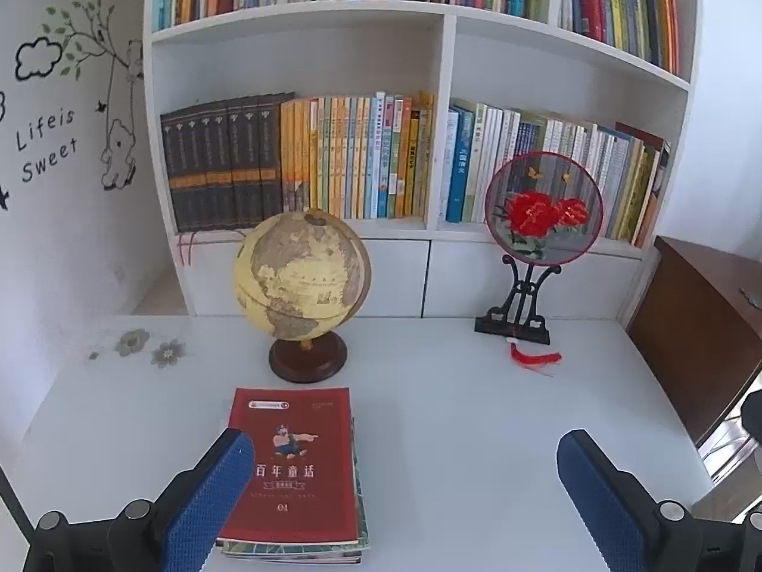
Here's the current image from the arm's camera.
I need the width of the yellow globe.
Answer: Close to 7.7 inches.
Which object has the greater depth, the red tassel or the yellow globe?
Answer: My answer is the red tassel.
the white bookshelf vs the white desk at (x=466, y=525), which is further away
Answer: I think the white bookshelf.
